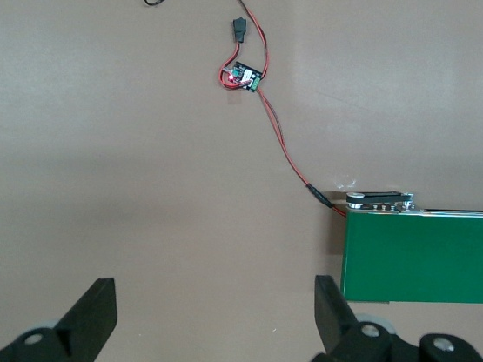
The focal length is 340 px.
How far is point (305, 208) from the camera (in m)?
0.603
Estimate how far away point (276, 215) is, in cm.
60.3
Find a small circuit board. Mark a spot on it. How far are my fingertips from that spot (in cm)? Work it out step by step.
Where the fingertips would meet: at (217, 284), depth ≈ 16.4 cm
Small circuit board: at (242, 75), depth ≈ 56.1 cm
Ahead = object depth - fingertip depth = 56.1 - 16.4 = 39.7 cm
Right of the fingertips ≈ 1.7 cm
Down from the fingertips ≈ -19.8 cm
Distance = √(ahead² + right² + down²) = √(39.7² + 1.7² + (-19.8)²) = 44.4 cm
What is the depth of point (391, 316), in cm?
63.1
